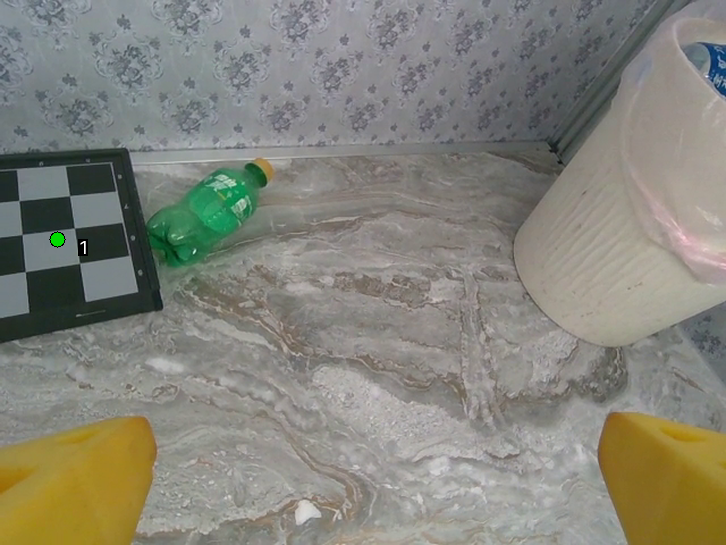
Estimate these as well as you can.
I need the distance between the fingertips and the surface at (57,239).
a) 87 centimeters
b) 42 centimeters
b
